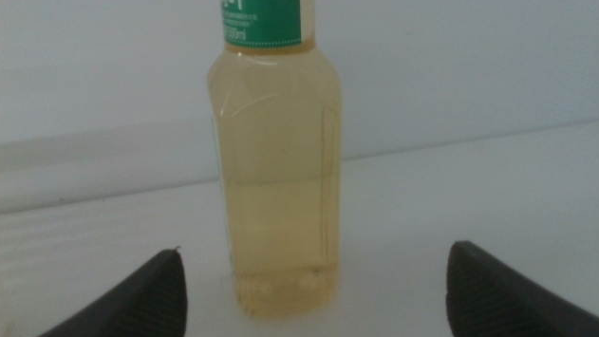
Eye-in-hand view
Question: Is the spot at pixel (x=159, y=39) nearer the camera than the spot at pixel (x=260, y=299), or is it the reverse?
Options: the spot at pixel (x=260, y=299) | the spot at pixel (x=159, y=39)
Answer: the spot at pixel (x=260, y=299)

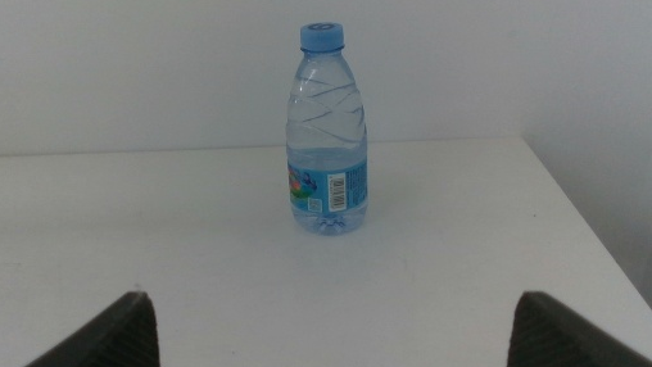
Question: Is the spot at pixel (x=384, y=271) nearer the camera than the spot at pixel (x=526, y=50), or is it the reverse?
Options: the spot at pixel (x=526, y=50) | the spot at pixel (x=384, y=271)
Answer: the spot at pixel (x=384, y=271)

